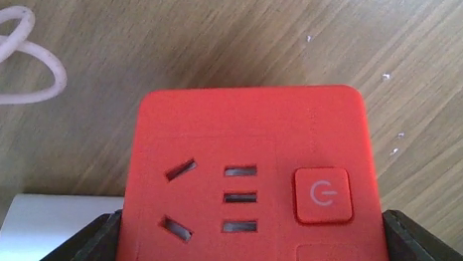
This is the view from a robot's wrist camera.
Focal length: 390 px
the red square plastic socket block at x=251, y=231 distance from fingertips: 1.3 cm
